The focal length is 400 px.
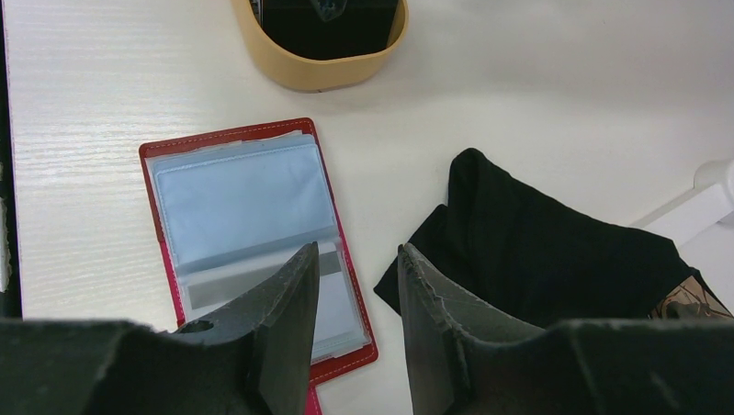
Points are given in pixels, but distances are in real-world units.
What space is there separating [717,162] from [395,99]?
0.331 meters

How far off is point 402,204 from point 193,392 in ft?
0.763

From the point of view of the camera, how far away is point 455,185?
0.282m

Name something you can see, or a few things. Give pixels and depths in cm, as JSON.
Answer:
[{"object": "red card holder", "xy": [242, 196], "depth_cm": 22.8}]

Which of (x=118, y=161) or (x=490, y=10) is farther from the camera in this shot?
(x=490, y=10)

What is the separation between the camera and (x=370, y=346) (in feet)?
0.789

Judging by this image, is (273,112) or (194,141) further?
(273,112)

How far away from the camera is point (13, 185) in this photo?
201 millimetres

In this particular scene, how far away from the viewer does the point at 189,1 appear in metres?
0.251

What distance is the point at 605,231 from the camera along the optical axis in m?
0.290

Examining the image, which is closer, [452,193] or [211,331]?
[211,331]

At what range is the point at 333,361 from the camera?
0.753ft

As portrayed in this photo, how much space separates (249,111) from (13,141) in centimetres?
12.3

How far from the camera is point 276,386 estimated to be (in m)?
0.074

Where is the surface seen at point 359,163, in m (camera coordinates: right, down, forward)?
(-0.005, -0.029, 0.268)

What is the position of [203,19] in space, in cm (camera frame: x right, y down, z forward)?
(-10.5, -12.1, 25.2)

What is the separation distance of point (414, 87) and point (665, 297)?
24.1 cm

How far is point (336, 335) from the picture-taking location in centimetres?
22.8
